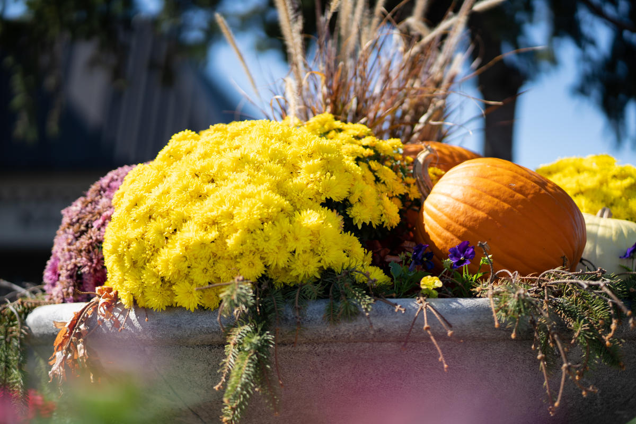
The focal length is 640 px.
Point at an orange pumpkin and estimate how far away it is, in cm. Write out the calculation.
Location: (502, 216)
Edge pixels: (425, 198), (584, 236)
Size in the image = sqrt((584 - 425)^2 + (236 - 198)^2) = 163 px
Physical size: about 24.3 cm
Distance from the camera = focal length * physical size / size in the image = 640 * 24.3 / 163 = 95.4 cm
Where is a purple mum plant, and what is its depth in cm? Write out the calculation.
Location: (82, 241)
Edge pixels: (60, 301), (112, 170)
Size in the image = sqrt((112 - 60)^2 + (301 - 170)^2) = 141 px
Physical size: about 24.4 cm
Distance from the camera = focal length * physical size / size in the image = 640 * 24.4 / 141 = 110.8 cm
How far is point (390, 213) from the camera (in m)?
0.93
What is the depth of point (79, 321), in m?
0.83
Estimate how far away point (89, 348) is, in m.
0.83
